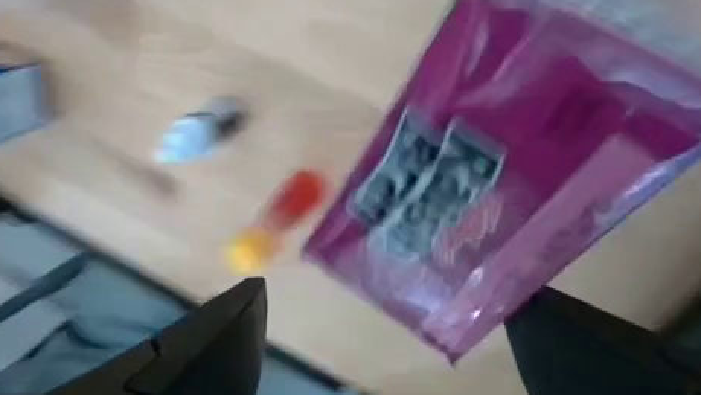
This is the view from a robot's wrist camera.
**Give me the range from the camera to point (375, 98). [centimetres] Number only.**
21.9

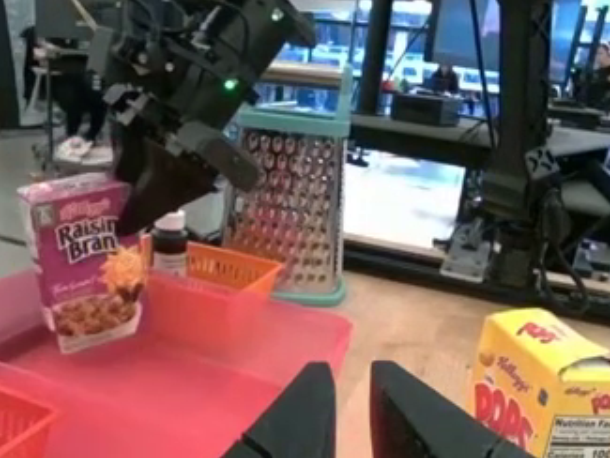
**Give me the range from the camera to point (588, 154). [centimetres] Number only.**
123.6

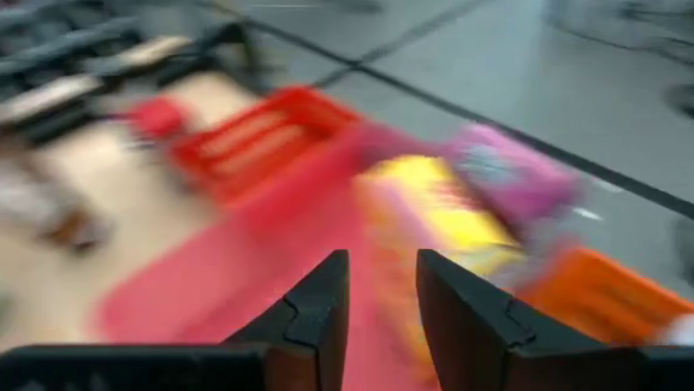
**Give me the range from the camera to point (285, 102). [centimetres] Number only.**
41.6

